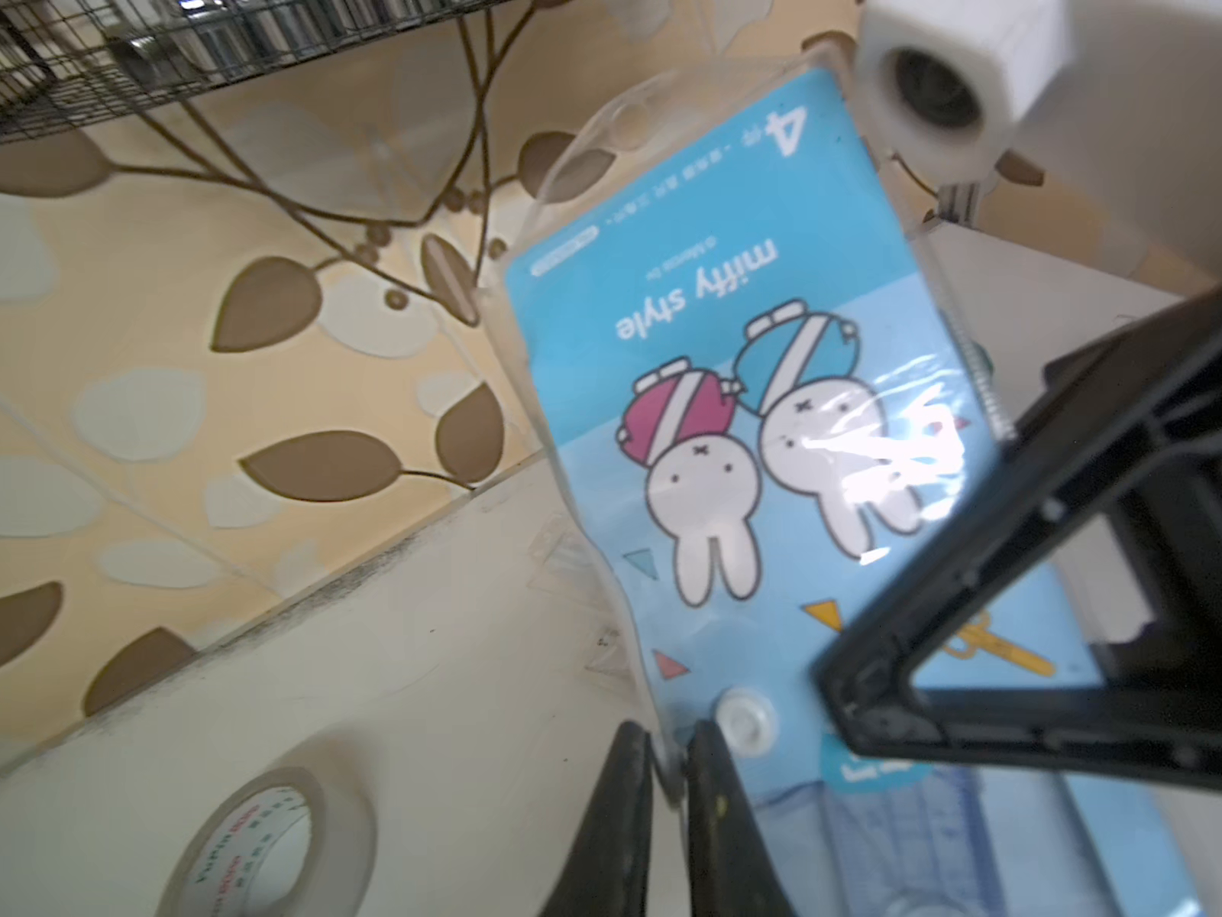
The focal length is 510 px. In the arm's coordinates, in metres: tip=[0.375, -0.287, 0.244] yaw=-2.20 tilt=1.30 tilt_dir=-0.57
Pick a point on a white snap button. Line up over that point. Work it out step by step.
White snap button: at (745, 720)
Going straight down, the gripper lands at: (680, 768)
Gap right in the image ≈ 0.014 m
Gap up in the image ≈ 0.006 m
Image right, in the arm's axes = (cos(yaw), sin(yaw)) = (cos(-2.20), sin(-2.20)) = (-0.589, -0.808)
Image up, in the arm's axes = (-sin(yaw), cos(yaw)) = (0.808, -0.589)
Move = gap right × image right + gap up × image up = 0.014 × (-0.589, -0.808) + 0.006 × (0.808, -0.589) = (-0.003, -0.015) m
New position = tip + move = (0.375, -0.287) + (-0.003, -0.015) = (0.372, -0.302) m
Distance to move = √((-0.003)² + (-0.015)²) = 0.015 m
Lined up to begin with (within 0.02 m)? 0.015 < 0.02, so yes
